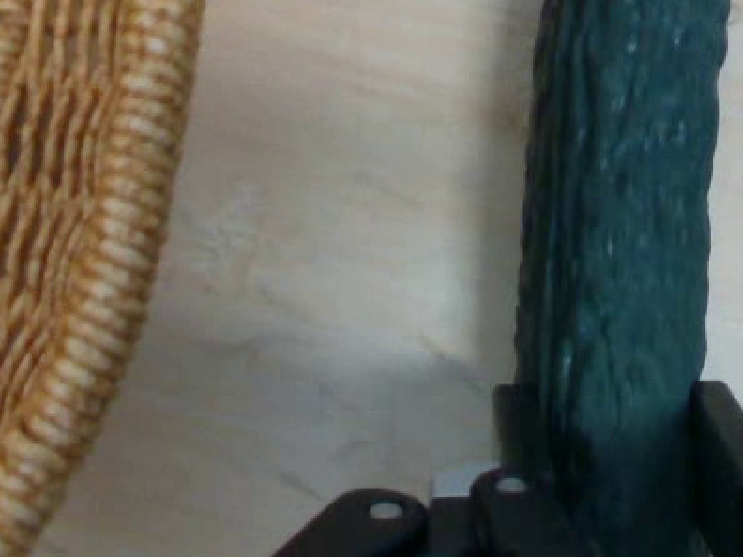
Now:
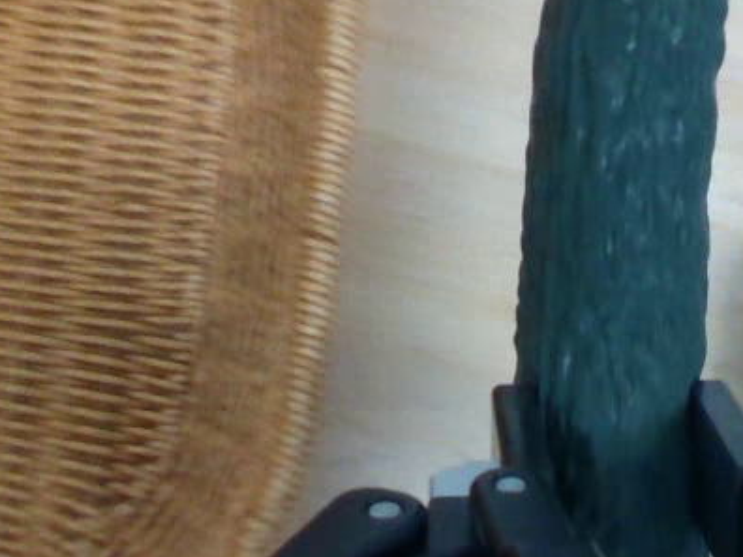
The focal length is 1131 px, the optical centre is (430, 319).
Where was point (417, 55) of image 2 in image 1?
out of view
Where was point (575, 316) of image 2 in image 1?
moved
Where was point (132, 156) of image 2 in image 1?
out of view
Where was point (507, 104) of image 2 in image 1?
out of view
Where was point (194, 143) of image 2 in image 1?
out of view
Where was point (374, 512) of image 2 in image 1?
on the gripper
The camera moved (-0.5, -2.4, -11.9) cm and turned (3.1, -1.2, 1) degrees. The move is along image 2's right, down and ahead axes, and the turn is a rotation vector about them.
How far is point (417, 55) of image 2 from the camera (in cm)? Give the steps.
In image 1: out of view, so can't triangulate
Depth by eye ≈ 34.4 cm
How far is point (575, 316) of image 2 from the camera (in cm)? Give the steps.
In image 1: it moved, so can't triangulate
Depth by eye ≈ 18.0 cm
